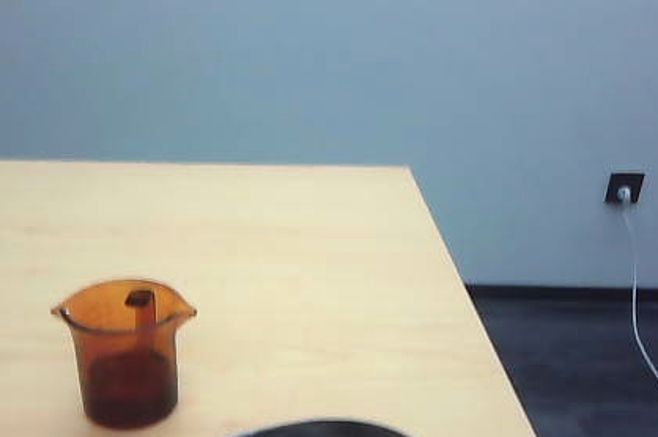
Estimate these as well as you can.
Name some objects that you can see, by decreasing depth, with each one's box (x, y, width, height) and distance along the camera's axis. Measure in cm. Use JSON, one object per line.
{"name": "black wall socket", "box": [604, 171, 41, 33], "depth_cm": 185.8}
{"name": "amber glass measuring cup", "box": [52, 280, 145, 148], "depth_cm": 33.9}

